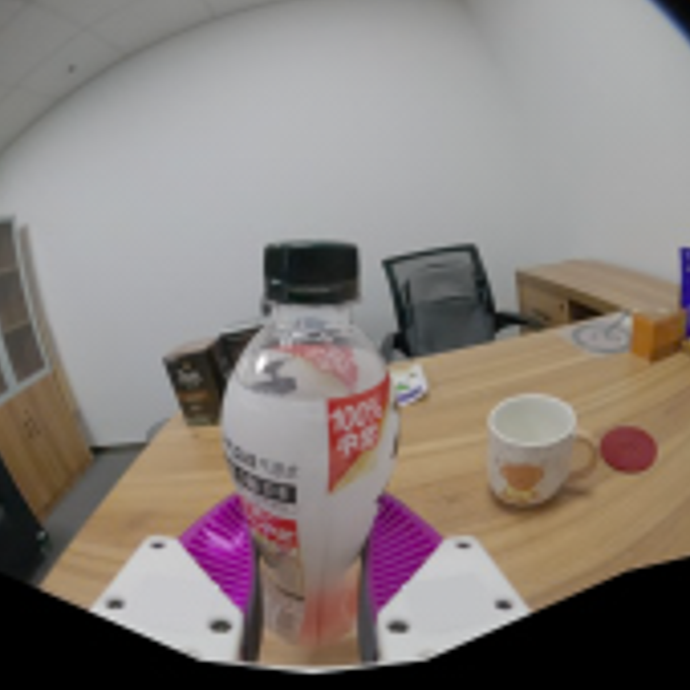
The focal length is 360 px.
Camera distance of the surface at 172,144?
1.52 meters

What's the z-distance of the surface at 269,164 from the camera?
1.58 meters

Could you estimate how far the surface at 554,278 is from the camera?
1.18 meters

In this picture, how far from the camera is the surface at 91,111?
1.39 meters

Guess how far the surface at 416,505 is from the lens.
0.35 meters

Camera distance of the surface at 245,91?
1.46 meters

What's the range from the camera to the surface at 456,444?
0.43 meters

